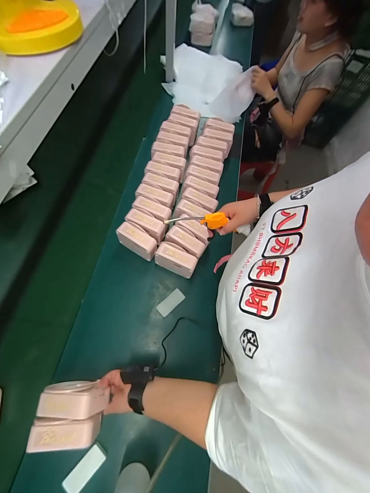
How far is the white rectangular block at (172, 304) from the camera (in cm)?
64.8
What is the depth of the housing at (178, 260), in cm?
66.0
